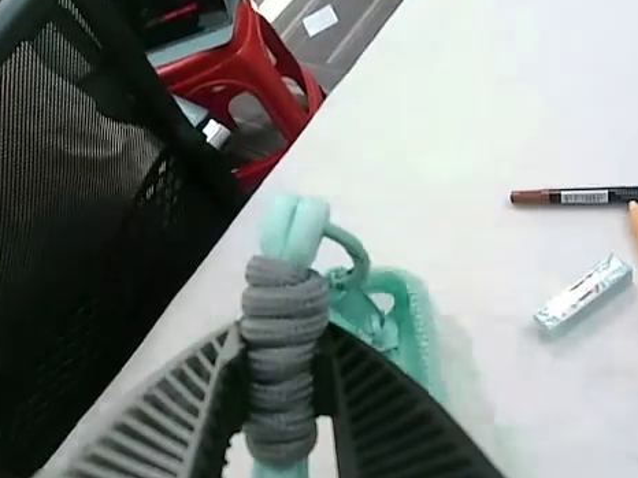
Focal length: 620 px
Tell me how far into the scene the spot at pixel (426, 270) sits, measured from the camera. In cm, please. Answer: Estimated at 43.0 cm.
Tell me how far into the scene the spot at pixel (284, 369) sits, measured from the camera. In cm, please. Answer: Estimated at 12.1 cm.
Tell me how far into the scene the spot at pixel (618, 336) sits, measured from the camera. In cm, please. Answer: Estimated at 34.6 cm.
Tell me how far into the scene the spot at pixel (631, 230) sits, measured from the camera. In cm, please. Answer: Estimated at 37.4 cm.
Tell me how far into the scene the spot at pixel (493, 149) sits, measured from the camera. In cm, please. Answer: Estimated at 45.0 cm.
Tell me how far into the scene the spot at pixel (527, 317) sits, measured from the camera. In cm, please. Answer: Estimated at 37.9 cm.
